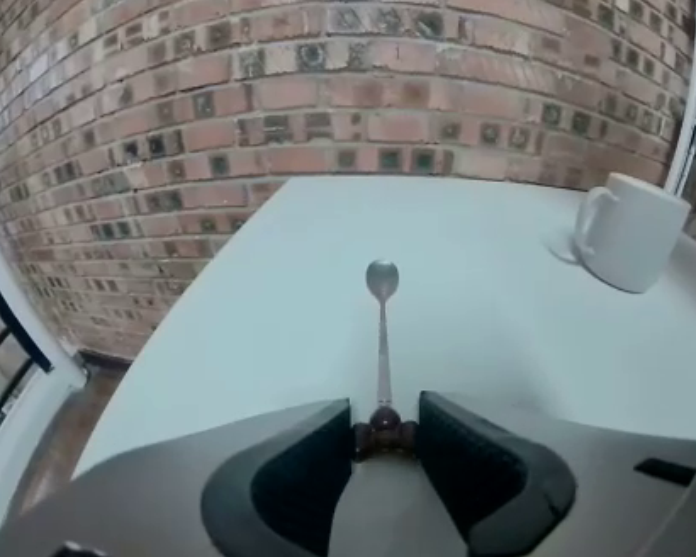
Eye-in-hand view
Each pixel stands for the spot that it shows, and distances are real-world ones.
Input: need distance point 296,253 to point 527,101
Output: approx. 493 millimetres
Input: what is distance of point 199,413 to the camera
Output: approx. 117 millimetres
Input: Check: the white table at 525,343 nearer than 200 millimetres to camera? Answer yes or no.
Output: yes
